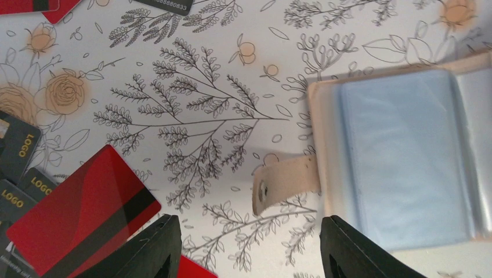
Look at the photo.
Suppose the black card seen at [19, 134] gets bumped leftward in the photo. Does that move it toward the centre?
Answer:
no
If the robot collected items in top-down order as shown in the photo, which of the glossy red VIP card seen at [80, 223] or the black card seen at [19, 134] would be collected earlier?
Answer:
the black card
